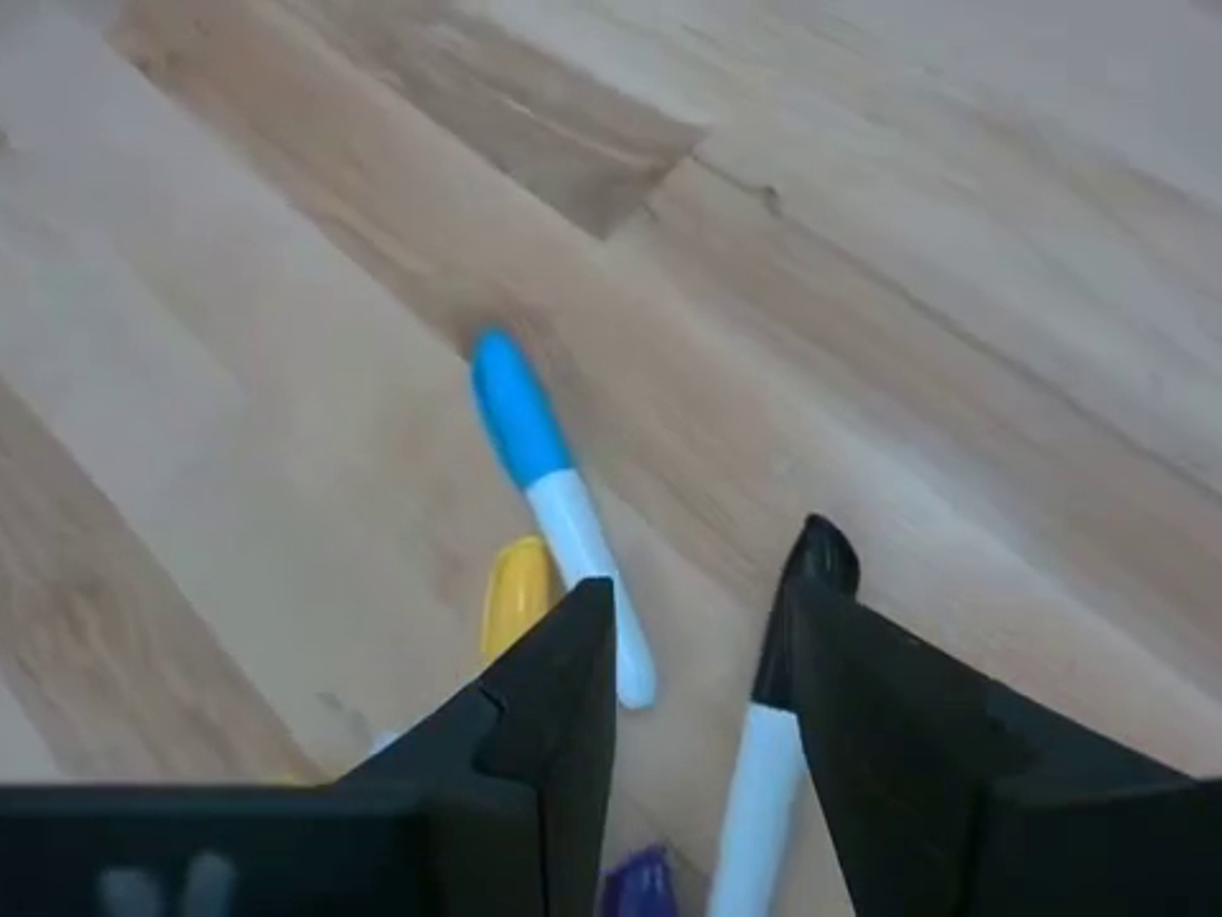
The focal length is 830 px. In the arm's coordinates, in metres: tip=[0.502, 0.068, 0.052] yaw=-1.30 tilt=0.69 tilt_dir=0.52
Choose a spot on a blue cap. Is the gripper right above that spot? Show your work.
Blue cap: at (512, 406)
Spot straight below the gripper: (735, 645)
Offset right in the picture ≈ -0.046 m
Offset up in the picture ≈ 0.051 m
Picture right, in the arm's axes = (cos(yaw), sin(yaw)) = (cos(-1.30), sin(-1.30)) = (0.267, -0.964)
Picture up, in the arm's axes = (-sin(yaw), cos(yaw)) = (0.964, 0.267)
Move = offset right * picture right + offset up * picture up = -0.046 * (0.267, -0.964) + 0.051 * (0.964, 0.267) = (0.037, 0.058) m
Target = tip + move = (0.502, 0.068) + (0.037, 0.058) = (0.539, 0.126) m
Distance to move = sqrt(0.037^2 + 0.058^2) = 0.069 m
Lined up (within 0.02 m)? 0.069 >= 0.02, so no
